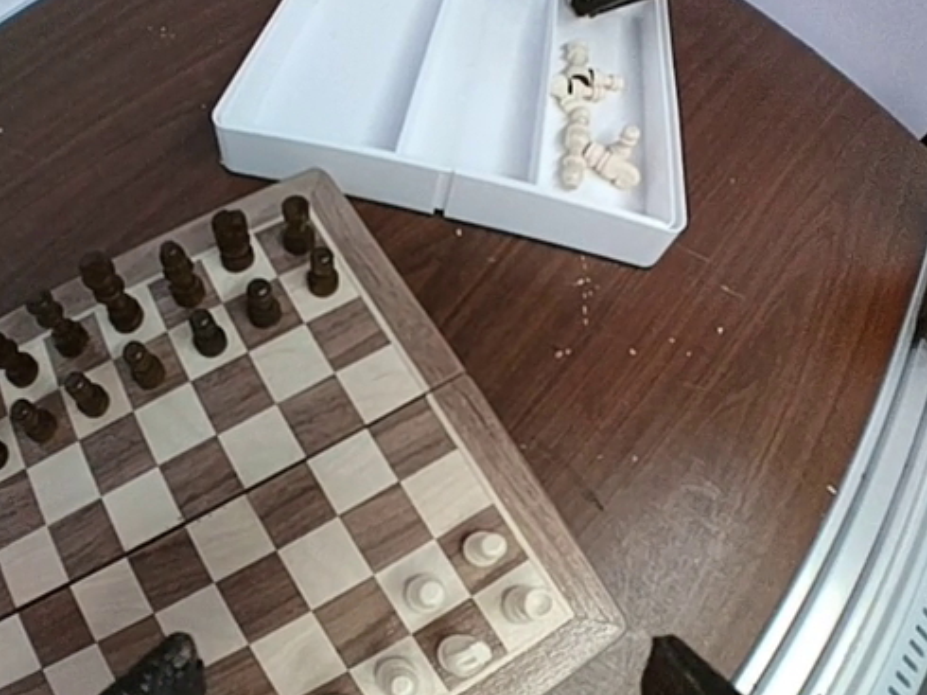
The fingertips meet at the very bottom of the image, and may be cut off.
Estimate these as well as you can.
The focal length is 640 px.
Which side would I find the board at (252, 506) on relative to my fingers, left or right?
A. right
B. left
B
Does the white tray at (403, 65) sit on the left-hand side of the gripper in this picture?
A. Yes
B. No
A
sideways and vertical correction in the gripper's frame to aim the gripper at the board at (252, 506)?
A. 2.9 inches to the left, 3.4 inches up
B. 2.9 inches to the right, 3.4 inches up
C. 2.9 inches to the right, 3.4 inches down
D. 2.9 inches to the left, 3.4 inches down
D
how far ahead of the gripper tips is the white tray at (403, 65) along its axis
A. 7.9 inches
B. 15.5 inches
B
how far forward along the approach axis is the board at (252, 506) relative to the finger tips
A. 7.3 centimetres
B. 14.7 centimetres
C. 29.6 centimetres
B
